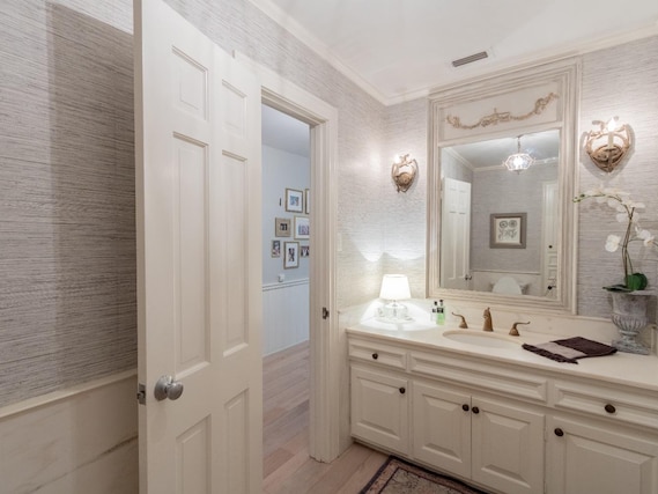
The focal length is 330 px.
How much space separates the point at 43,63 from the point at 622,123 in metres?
2.66

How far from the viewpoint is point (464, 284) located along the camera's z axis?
2419 millimetres

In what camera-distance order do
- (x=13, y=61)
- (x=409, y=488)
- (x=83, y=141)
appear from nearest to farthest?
1. (x=13, y=61)
2. (x=83, y=141)
3. (x=409, y=488)

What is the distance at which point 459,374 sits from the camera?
1.86m

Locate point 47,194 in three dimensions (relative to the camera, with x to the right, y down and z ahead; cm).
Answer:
(-81, -15, 90)

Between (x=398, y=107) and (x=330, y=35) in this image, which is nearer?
(x=330, y=35)

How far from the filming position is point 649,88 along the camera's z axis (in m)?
1.85

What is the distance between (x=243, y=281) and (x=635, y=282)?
2007 millimetres

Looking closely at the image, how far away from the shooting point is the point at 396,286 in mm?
2325

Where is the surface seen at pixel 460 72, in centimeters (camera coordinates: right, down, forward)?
(92, -122, 232)

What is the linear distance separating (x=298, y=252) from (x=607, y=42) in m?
3.51

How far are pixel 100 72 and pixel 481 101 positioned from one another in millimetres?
2295

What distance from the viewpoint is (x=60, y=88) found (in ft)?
3.02

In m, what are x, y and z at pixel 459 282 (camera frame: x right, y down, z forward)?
(0.95, 0.26, 2.44)

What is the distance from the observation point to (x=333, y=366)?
6.98ft

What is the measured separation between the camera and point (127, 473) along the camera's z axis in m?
1.08

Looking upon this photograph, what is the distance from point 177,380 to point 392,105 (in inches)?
98.0

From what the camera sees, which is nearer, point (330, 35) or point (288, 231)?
point (330, 35)

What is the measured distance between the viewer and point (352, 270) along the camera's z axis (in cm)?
232

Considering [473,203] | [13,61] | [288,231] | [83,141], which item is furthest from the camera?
[288,231]

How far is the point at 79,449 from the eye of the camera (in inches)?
37.7

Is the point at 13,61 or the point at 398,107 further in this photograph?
the point at 398,107

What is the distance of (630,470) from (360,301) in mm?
1544
